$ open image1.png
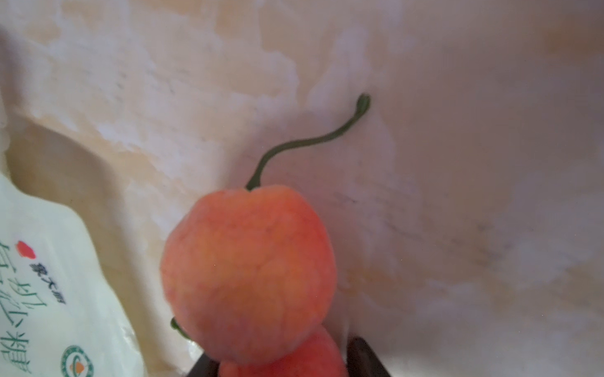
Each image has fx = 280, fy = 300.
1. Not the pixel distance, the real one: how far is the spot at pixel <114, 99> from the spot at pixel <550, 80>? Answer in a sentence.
distance from the spot at pixel <114, 99> to the spot at pixel <550, 80> is roughly 11.9 cm
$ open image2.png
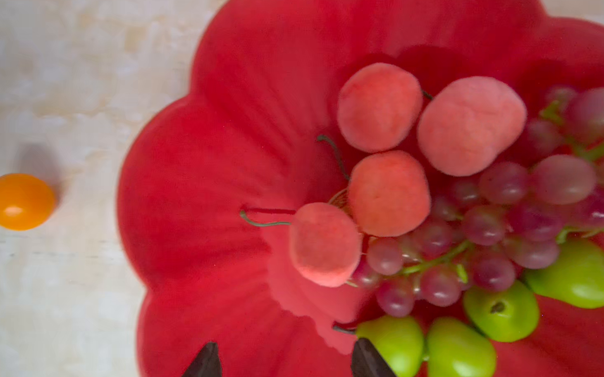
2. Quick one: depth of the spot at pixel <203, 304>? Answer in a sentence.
From where the picture was taken, the spot at pixel <203, 304> is about 14.5 cm away.
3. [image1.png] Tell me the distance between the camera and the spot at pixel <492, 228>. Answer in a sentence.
The distance from the camera to the spot at pixel <492, 228> is 7.7 cm.
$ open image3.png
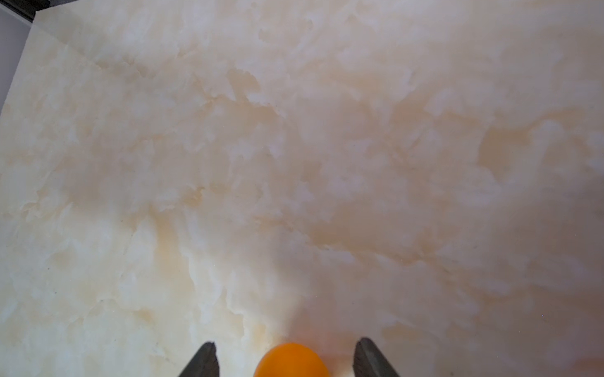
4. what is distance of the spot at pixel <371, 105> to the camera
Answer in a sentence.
From where the picture was taken, the spot at pixel <371, 105> is about 13.7 cm away.
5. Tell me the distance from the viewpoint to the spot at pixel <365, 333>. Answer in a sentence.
From the lens, the spot at pixel <365, 333> is about 11.5 cm away.
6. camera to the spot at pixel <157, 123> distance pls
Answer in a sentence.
The depth of the spot at pixel <157, 123> is 19.5 cm.
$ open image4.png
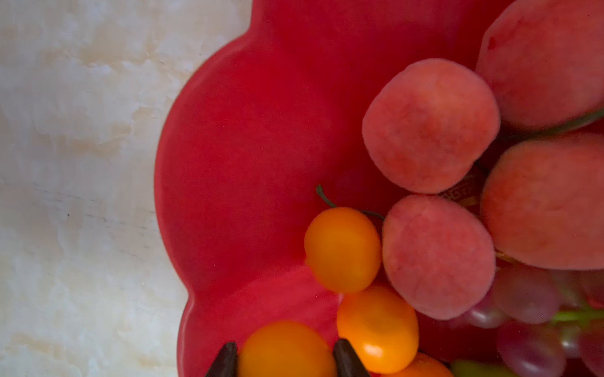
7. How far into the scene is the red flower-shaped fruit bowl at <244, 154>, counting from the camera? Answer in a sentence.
The distance from the camera to the red flower-shaped fruit bowl at <244, 154> is 11.0 cm.
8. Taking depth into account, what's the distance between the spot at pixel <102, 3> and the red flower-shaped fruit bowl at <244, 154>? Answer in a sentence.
A string stretched from the spot at pixel <102, 3> to the red flower-shaped fruit bowl at <244, 154> would measure 13.4 cm.
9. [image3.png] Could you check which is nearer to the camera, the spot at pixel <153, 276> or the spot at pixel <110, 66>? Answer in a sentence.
Between the spot at pixel <110, 66> and the spot at pixel <153, 276>, the nearer to the camera turns out to be the spot at pixel <153, 276>.
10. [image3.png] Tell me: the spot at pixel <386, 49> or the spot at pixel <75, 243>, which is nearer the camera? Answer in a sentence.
Of the spot at pixel <386, 49> and the spot at pixel <75, 243>, nearest the camera position is the spot at pixel <386, 49>.
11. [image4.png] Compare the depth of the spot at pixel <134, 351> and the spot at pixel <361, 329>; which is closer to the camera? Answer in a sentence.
For the spot at pixel <134, 351> versus the spot at pixel <361, 329>, closer to the camera is the spot at pixel <361, 329>.
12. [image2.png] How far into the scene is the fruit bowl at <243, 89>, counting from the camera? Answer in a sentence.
The camera's distance to the fruit bowl at <243, 89> comes out to 14.4 cm.
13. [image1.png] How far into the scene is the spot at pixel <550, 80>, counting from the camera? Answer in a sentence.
Seen from the camera, the spot at pixel <550, 80> lies at a depth of 6.6 cm.
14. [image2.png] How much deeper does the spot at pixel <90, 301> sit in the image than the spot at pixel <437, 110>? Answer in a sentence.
The spot at pixel <90, 301> is more remote from the camera than the spot at pixel <437, 110> by 4.4 cm.
